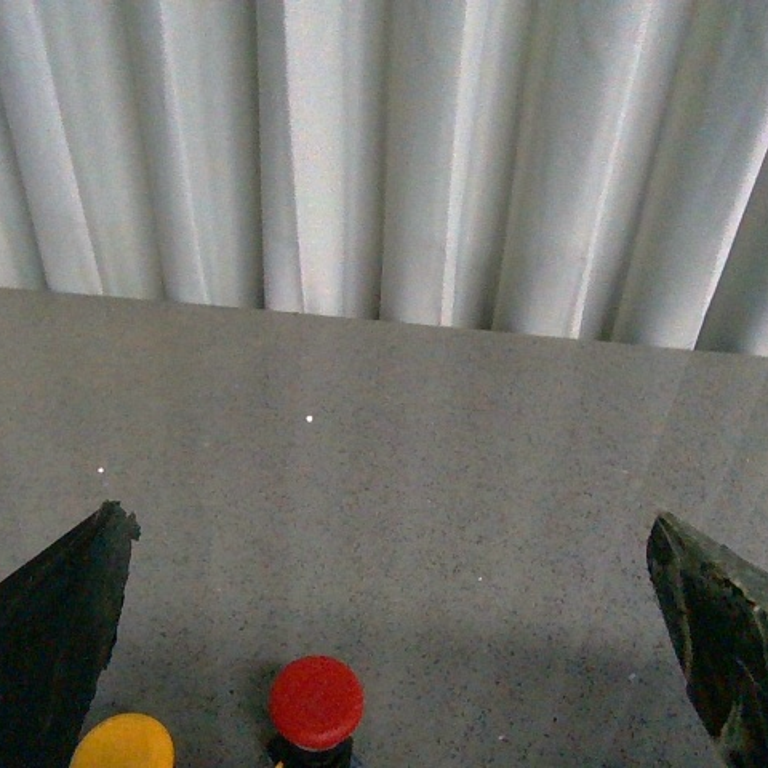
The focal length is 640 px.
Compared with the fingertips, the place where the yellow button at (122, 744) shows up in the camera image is lower.
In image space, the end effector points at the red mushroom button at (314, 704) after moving down.
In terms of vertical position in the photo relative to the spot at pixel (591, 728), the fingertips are further up.
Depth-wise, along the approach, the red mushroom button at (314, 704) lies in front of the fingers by 0.078 m.
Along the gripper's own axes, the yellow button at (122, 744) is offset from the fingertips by 0.085 m to the left, 0.164 m down and 0.063 m forward.
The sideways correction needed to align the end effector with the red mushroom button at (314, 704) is 0.013 m to the left.
